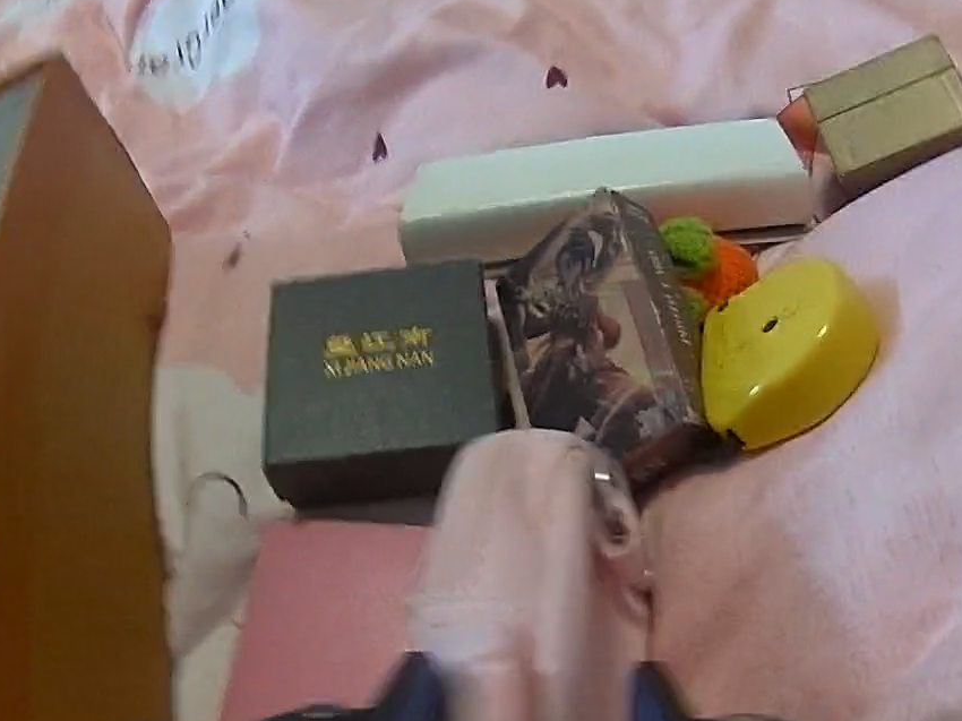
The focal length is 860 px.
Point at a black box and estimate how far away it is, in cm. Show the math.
Position in the image: (381, 380)
Edges: (265, 400), (505, 373)
Span in pixels = √((505 − 265)² + (400 − 373)²) = 242 px
Actual span ≈ 7.7 cm
Distance from the camera = focal length × actual span ÷ span in pixels = 860 × 7.7 ÷ 242 = 27.4 cm
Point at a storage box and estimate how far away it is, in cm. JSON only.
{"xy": [62, 395], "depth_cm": 24.6}
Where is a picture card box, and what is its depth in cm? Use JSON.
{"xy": [608, 334], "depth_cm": 24.9}
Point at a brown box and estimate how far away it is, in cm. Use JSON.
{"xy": [890, 108], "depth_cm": 26.1}
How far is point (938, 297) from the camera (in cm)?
19.5
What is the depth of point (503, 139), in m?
0.34
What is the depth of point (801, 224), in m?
0.30
